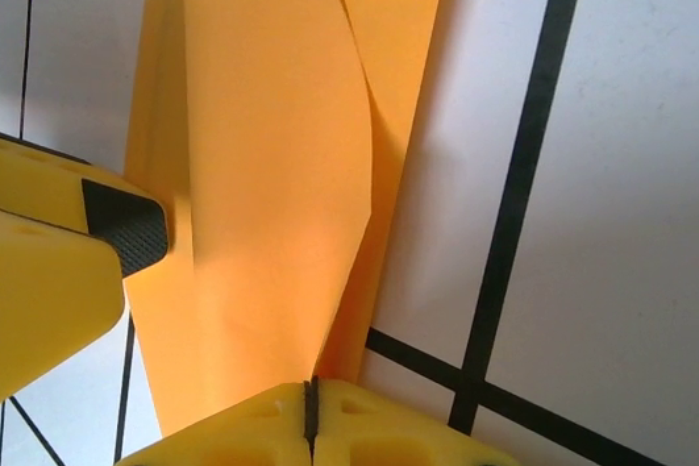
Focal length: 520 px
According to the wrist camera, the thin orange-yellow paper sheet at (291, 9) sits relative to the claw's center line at 0.064 m up.
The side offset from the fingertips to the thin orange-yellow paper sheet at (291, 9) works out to 0.004 m to the left.
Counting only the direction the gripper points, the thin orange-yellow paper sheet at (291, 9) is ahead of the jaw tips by 0.038 m.
